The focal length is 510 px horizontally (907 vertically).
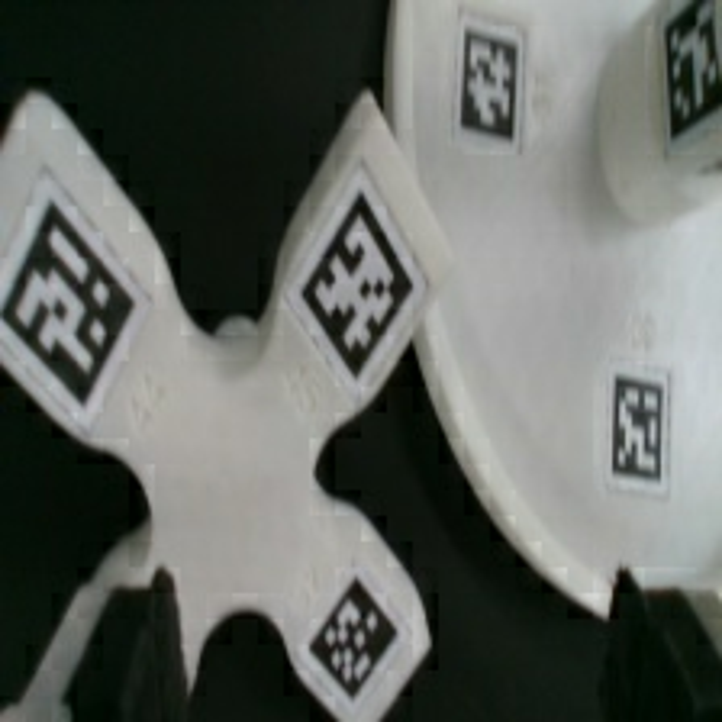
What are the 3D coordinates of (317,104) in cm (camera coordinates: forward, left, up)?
(17.7, 1.7, 4.9)

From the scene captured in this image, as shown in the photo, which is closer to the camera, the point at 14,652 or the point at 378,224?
the point at 378,224

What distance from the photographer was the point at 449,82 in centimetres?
18.3

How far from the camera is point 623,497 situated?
0.188 meters

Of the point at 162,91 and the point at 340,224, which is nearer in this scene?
the point at 340,224

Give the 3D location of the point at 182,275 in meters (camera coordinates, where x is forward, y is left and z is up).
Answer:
(0.169, 0.061, 0.015)

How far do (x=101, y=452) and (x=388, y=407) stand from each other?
0.307ft

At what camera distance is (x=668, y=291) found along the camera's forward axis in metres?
0.194

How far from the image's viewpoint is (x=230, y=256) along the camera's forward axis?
0.563ft

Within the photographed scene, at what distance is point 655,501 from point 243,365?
0.507 feet

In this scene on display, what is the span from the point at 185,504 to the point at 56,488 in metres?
0.060

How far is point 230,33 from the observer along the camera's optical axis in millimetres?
173

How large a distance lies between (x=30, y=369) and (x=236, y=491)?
0.048 m

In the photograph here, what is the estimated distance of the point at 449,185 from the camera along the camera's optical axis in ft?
0.596

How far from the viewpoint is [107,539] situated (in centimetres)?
16.2

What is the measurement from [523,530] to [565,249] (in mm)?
62

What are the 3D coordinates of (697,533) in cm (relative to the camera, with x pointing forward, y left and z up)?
(19.1, -12.4, -3.8)

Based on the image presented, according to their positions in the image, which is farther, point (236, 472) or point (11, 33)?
point (11, 33)

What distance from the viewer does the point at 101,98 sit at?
16.7 cm

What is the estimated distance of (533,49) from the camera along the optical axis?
0.189 metres

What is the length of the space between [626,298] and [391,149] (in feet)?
0.395
